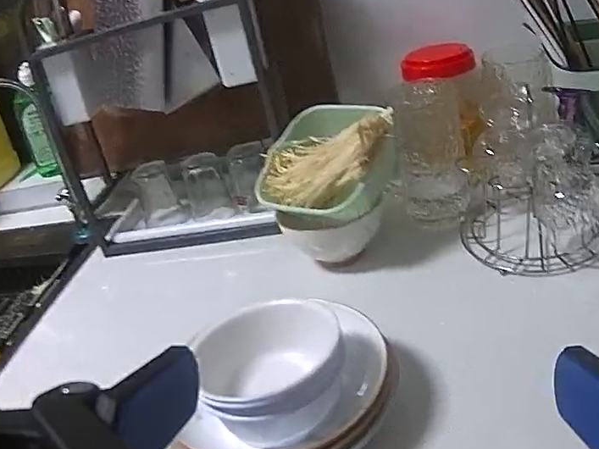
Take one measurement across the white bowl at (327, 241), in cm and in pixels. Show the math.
Real size ≈ 8.8 cm
Edge pixels: (290, 240), (375, 232)
Apparent size = √((375 − 290)² + (240 − 232)²) = 85 px
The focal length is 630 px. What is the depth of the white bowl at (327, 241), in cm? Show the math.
Distance = focal length × real size ÷ apparent size = 630 × 8.8 ÷ 85 = 65.2 cm
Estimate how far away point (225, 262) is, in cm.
72.8
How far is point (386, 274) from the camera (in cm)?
64.7
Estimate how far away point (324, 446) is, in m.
0.397
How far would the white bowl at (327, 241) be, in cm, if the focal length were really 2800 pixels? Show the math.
Distance = focal length × real size ÷ apparent size = 2800 × 8.8 ÷ 85 = 289.9 cm
